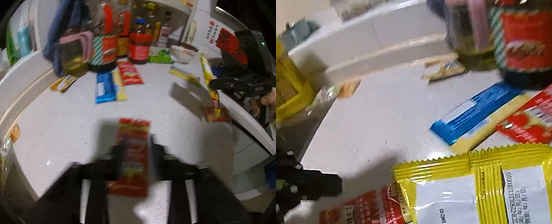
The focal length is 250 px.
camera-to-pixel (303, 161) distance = 389 mm.
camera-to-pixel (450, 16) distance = 355 mm.
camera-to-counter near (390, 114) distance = 381 mm.
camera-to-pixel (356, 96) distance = 476 mm.
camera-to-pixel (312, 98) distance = 564 mm.
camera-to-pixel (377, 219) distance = 237 mm.
